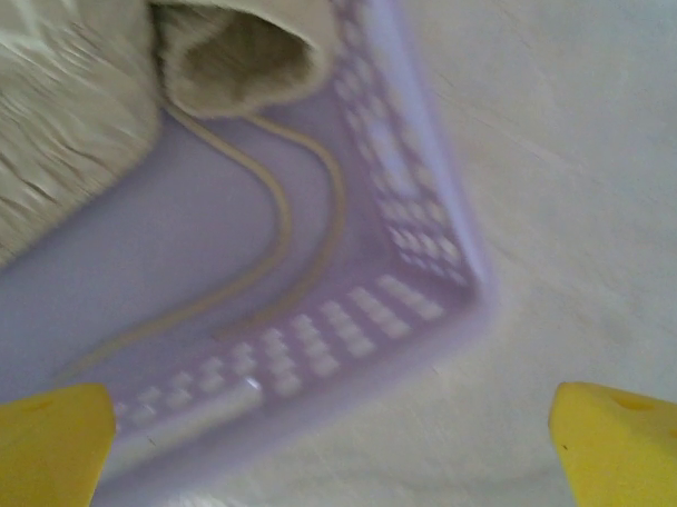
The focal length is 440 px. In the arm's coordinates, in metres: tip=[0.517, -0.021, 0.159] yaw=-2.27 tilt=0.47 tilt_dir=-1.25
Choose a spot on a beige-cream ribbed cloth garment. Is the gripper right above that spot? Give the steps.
Beige-cream ribbed cloth garment: at (56, 107)
Going straight down, the gripper lands at: (263, 296)
Gap right in the picture ≈ -0.071 m
Gap up in the picture ≈ 0.077 m
Picture right, in the arm's axes = (cos(yaw), sin(yaw)) = (cos(-2.27), sin(-2.27)) = (-0.644, -0.765)
Picture up, in the arm's axes = (-sin(yaw), cos(yaw)) = (0.765, -0.644)
Move = gap right · picture right + gap up · picture up = -0.071 · (-0.644, -0.765) + 0.077 · (0.765, -0.644) = (0.105, 0.005) m
Target = tip + move = (0.517, -0.021) + (0.105, 0.005) = (0.622, -0.016) m
Length of the move = √(0.105² + 0.005²) = 0.105 m
Lined up (within 0.02 m)? 0.105 ≥ 0.02, so no
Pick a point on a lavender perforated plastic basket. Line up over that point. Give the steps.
Lavender perforated plastic basket: at (390, 196)
Going straight down, the gripper lands at: (263, 296)
Gap right in the picture ≈ 0.059 m
Gap up in the picture ≈ 0.050 m
Picture right, in the arm's axes = (cos(yaw), sin(yaw)) = (cos(-2.27), sin(-2.27)) = (-0.644, -0.765)
Picture up, in the arm's axes = (-sin(yaw), cos(yaw)) = (0.765, -0.644)
Move = gap right · picture right + gap up · picture up = 0.059 · (-0.644, -0.765) + 0.050 · (0.765, -0.644) = (0.000, -0.077) m
Target = tip + move = (0.517, -0.021) + (0.000, -0.077) = (0.517, -0.098) m
Length of the move = √(0.000² + (-0.077)²) = 0.077 m
Lined up to begin with (within 0.02 m)? 0.077 ≥ 0.02, so no
